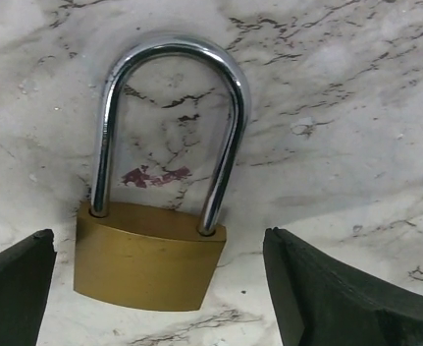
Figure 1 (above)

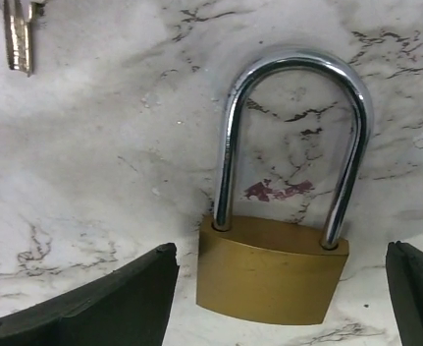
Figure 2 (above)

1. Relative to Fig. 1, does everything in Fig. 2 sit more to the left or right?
right
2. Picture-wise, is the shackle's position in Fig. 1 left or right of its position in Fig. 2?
left
